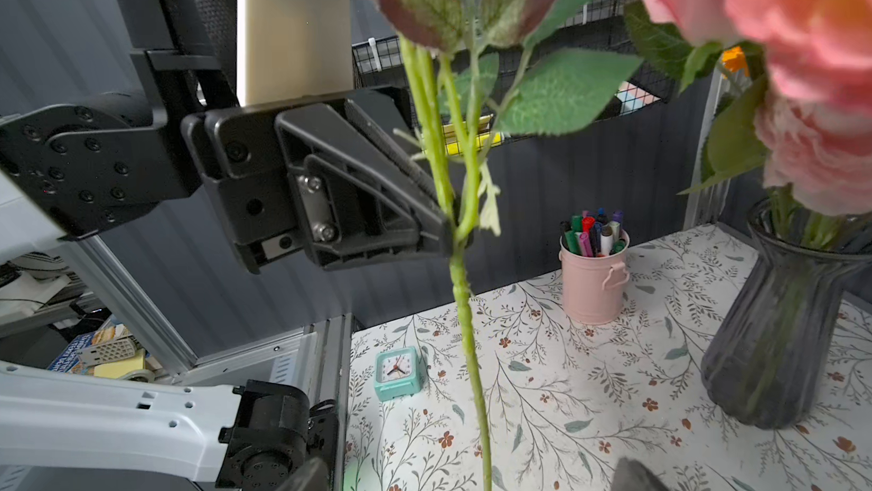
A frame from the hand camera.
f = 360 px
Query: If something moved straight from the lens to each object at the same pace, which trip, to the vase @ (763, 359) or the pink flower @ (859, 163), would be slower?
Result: the vase
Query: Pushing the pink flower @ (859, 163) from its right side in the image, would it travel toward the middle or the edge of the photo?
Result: the middle
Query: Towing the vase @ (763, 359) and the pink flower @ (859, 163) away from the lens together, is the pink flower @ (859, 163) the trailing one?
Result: yes
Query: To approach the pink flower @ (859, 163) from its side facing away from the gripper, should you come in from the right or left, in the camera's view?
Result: right
